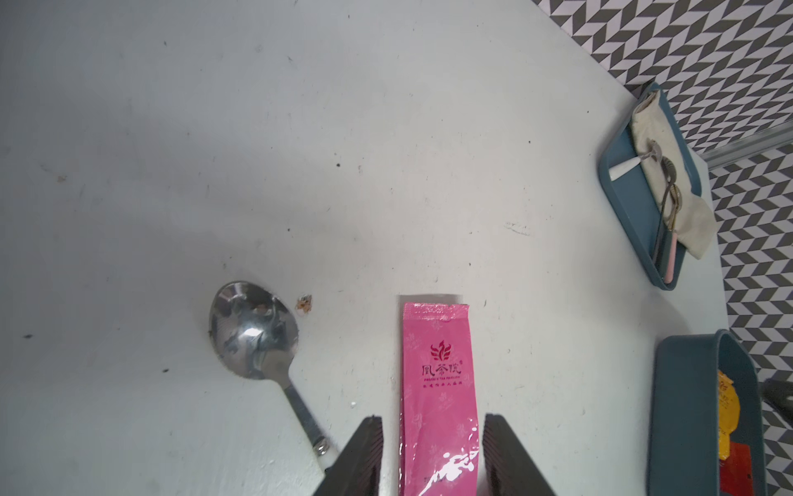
**Question:** Suppose a tracker confused the two and placed the spoon seen at (x=253, y=335) at the plain pink sachet seen at (x=438, y=378)'s location. In the image, is its error toward the right or left?
Options: left | right
**Answer:** right

**Question:** Is it wrong to say that the spoon seen at (x=253, y=335) sits left of the plain pink sachet seen at (x=438, y=378) from the camera's point of view?
Options: yes | no
**Answer:** no

